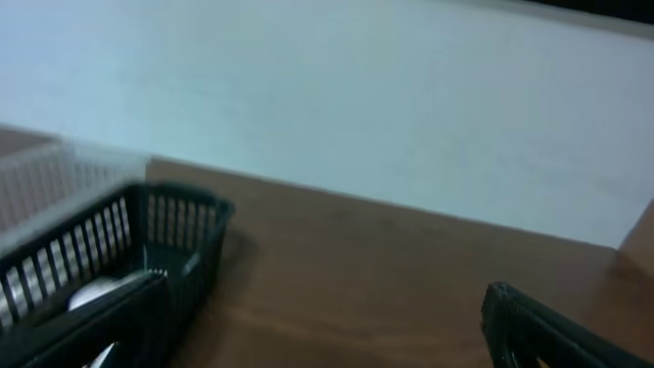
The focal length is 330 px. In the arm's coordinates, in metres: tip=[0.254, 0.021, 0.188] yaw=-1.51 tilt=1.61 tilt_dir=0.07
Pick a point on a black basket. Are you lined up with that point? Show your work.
Black basket: at (150, 229)
Where the gripper would land if lowered vertically: below the image
Offset right in the image ≈ -0.187 m
Offset up in the image ≈ 0.258 m
Image right, in the arm's axes = (cos(yaw), sin(yaw)) = (cos(-1.51), sin(-1.51)) = (0.061, -0.998)
Image up, in the arm's axes = (-sin(yaw), cos(yaw)) = (0.998, 0.061)
Move = offset right × image right + offset up × image up = -0.187 × (0.061, -0.998) + 0.258 × (0.998, 0.061) = (0.246, 0.202) m
Goal = tip + move = (0.254, 0.021) + (0.246, 0.202) = (0.500, 0.223) m
Length of the move = √(0.246² + 0.202²) = 0.318 m
Lined up (within 0.02 m)? 0.318 ≥ 0.02, so no
